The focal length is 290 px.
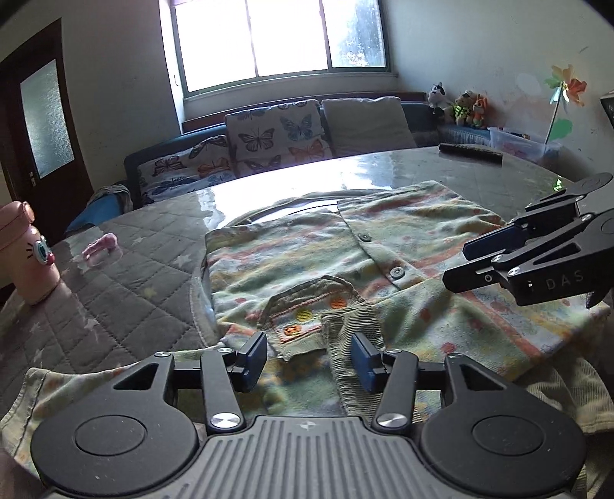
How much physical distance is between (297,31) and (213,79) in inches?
36.65

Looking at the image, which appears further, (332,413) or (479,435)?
(332,413)

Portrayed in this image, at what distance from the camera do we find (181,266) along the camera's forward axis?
0.301m

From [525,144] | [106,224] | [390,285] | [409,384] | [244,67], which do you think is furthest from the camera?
[244,67]

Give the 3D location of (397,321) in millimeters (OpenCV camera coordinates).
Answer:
(59, 35, 182)

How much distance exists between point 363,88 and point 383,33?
0.759 metres

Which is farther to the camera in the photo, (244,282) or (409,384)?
(244,282)

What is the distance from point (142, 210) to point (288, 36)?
8.490 ft

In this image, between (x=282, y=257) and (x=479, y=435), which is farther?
(x=282, y=257)

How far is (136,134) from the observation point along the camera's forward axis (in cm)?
152.4

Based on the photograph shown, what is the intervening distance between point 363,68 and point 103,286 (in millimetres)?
3011

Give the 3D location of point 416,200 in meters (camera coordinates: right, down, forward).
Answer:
(0.146, -0.094, 0.363)

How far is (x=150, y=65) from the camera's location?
131.1 cm

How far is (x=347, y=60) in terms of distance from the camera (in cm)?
228.8

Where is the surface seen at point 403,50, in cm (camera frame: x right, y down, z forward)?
(92.2, -214.7, 207.1)

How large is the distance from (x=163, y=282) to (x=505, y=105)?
2.157 m

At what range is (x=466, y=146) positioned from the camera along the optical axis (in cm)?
57.5

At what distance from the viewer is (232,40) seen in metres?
1.912

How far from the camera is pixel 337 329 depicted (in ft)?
0.602

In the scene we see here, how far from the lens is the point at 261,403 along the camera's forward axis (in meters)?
0.148

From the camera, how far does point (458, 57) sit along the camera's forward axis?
60.14 inches

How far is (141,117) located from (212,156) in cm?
64.4

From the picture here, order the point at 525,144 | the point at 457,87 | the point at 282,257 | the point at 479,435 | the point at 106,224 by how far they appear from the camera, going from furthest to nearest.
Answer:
1. the point at 457,87
2. the point at 525,144
3. the point at 106,224
4. the point at 282,257
5. the point at 479,435
